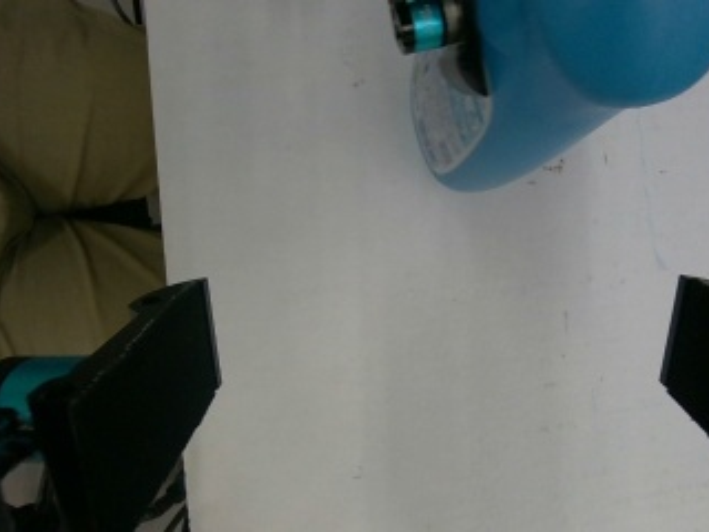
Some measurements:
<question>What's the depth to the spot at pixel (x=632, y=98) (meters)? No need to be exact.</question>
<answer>Depth: 0.11 m.</answer>
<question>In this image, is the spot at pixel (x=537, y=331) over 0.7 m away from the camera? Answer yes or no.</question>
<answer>No.</answer>
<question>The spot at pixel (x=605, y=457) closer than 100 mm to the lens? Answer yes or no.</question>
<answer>No.</answer>
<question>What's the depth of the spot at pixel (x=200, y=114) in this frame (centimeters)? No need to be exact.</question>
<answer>Close to 29 cm.</answer>
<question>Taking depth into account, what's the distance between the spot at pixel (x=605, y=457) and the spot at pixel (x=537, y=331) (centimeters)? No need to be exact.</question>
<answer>I'd say 9 cm.</answer>
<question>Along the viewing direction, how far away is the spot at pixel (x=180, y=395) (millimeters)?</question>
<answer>I'd say 89 mm.</answer>
